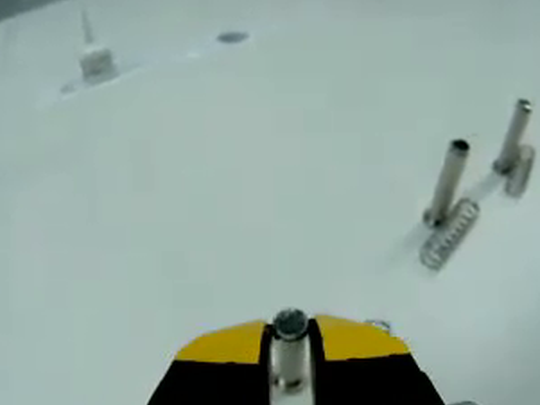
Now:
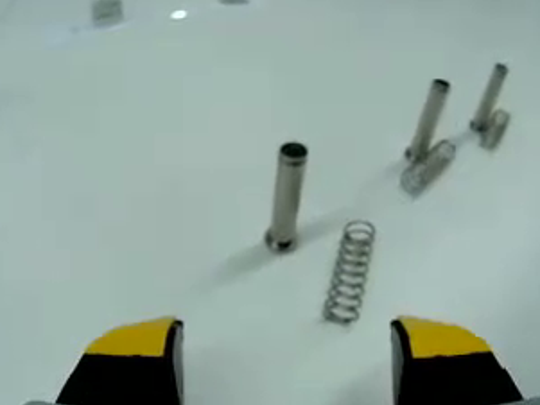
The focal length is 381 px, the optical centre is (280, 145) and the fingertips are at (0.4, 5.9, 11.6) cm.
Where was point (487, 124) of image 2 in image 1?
[512, 163]
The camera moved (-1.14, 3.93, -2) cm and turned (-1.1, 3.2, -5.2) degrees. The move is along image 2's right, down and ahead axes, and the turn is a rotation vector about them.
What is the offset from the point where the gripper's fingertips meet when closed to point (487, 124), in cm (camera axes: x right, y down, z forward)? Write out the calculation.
In image 1: (512, 163)
Lens distortion: too large to triangulate
Depth by eye ≈ 27.9 cm
Right of the camera ≈ 16.9 cm
Down from the camera ≈ -1.7 cm
Offset = (right, down, depth) − fingertips = (16.9, -1.7, 27.9) − (0.4, 5.9, 11.6) = (16.5, -7.6, 16.3) cm
Between the fingers? no
